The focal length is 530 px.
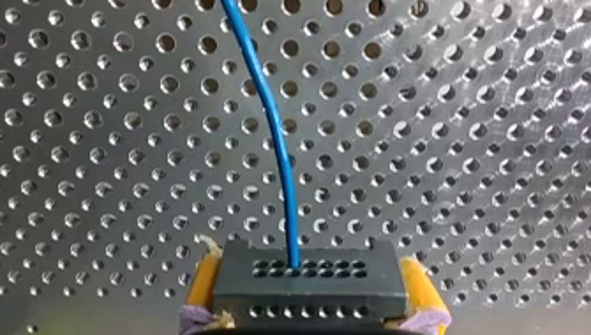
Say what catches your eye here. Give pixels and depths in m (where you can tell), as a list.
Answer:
- blue cable [276,117]
- perforated table [501,143]: 0.285 m
- dark grey connector [311,272]

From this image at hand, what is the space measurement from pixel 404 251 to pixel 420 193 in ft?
0.130

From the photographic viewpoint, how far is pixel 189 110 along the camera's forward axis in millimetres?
276

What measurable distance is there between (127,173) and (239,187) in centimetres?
6.0

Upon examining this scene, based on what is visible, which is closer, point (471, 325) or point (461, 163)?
point (461, 163)

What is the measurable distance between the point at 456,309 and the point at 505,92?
0.141 m

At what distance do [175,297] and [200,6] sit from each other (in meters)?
0.173

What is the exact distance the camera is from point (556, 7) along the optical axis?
25.6 centimetres

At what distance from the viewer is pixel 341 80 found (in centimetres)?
26.9

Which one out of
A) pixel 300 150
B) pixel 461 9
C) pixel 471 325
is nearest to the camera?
pixel 461 9

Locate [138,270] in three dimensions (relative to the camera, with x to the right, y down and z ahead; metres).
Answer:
(-0.094, 0.062, 0.317)

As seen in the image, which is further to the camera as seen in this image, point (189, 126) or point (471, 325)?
point (471, 325)

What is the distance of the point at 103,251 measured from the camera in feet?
1.021

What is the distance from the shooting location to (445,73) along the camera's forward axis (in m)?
0.268

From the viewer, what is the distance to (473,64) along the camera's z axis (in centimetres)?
26.7

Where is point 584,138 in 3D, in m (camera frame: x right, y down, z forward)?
(0.156, -0.016, 0.286)

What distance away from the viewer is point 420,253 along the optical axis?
1.035ft

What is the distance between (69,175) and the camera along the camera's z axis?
29.0cm
